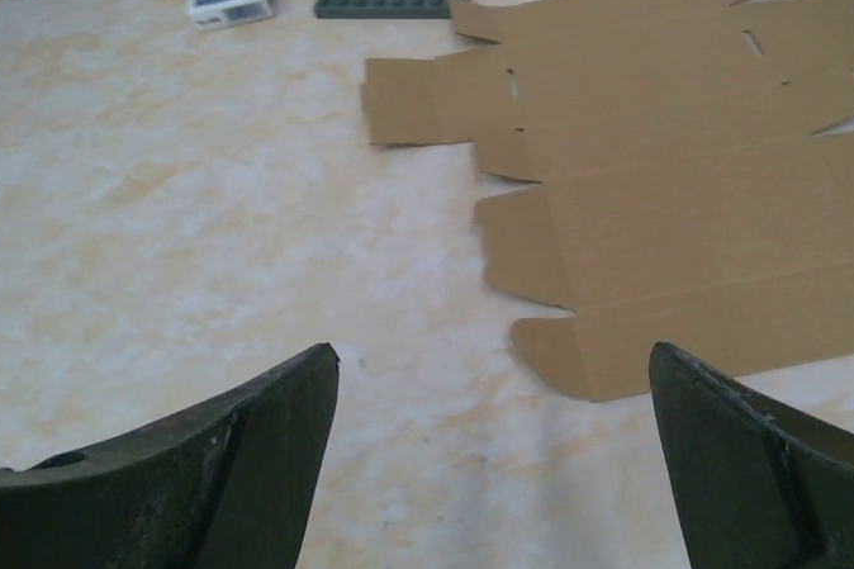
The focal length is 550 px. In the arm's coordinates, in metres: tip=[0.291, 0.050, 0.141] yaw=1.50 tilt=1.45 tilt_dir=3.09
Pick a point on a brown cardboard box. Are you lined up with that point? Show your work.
Brown cardboard box: at (703, 227)
Where the gripper would land if it went straight down: (527, 475)
Offset right in the picture ≈ 0.105 m
Offset up in the picture ≈ 0.134 m
Picture right, in the arm's axes = (cos(yaw), sin(yaw)) = (cos(1.50), sin(1.50)) = (0.071, 0.997)
Picture up, in the arm's axes = (-sin(yaw), cos(yaw)) = (-0.997, 0.071)
Move = offset right × picture right + offset up × picture up = 0.105 × (0.071, 0.997) + 0.134 × (-0.997, 0.071) = (-0.126, 0.114) m
Target = tip + move = (0.291, 0.050) + (-0.126, 0.114) = (0.165, 0.164) m
Distance to move = √((-0.126)² + 0.114²) = 0.170 m
Lined up (within 0.02 m)? 0.170 ≥ 0.02, so no
